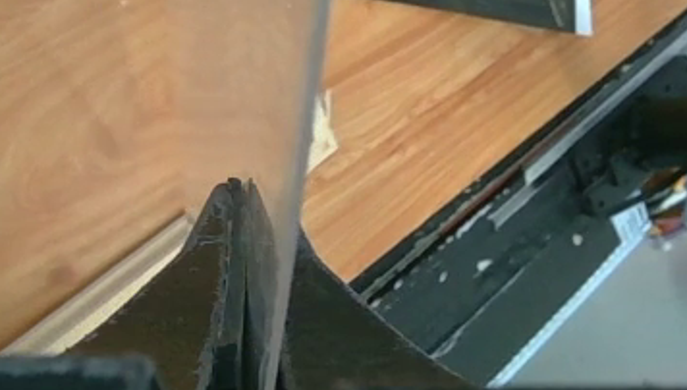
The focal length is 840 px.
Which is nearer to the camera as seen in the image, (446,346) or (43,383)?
(43,383)

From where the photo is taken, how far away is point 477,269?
2.184 ft

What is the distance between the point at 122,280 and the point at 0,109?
0.396 ft

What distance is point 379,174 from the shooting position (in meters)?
0.60

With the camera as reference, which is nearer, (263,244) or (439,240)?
(263,244)

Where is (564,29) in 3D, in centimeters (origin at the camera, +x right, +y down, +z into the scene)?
(18.5, -14.1, 71.5)

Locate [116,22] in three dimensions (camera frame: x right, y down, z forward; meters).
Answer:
(-0.134, -0.102, 0.475)

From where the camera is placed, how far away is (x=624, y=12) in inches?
30.32

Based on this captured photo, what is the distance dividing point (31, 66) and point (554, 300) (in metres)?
0.47

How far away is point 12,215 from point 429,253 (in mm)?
312

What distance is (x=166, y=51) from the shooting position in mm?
495

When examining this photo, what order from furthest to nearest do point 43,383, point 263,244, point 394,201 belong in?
point 394,201
point 263,244
point 43,383

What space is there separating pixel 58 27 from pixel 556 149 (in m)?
0.43

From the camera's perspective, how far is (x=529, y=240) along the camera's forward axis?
699mm

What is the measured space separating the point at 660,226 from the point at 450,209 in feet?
0.86

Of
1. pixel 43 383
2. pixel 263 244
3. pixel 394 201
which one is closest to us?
pixel 43 383

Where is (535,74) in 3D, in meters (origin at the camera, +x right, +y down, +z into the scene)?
(0.156, -0.101, 0.699)

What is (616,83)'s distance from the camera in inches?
30.09

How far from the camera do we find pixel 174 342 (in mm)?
79

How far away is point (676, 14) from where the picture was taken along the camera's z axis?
82.3 centimetres

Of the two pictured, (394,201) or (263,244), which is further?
(394,201)

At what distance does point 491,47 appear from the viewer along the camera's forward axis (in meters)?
0.67

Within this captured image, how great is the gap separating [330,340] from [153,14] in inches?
17.28
